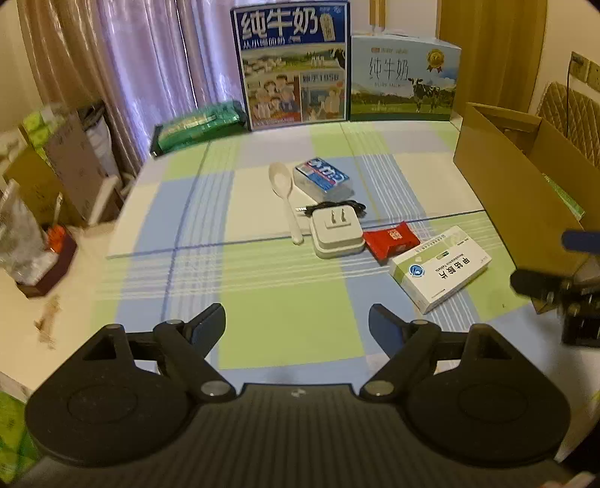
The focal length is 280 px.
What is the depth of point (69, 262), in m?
0.71
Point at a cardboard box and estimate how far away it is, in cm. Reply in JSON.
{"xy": [403, 77], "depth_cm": 50.7}
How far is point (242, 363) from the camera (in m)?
0.26
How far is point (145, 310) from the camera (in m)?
0.30
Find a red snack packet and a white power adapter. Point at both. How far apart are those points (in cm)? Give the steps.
Red snack packet: pixel (386, 243), depth ≈ 33.1 cm
White power adapter: pixel (336, 229), depth ≈ 33.9 cm
Difference across the image ≈ 6.3 cm
Depth difference = 33.9 - 33.1 = 0.8 cm
Distance = √(difference across the image² + depth difference²) = √(6.3² + 0.8²) = 6.4 cm
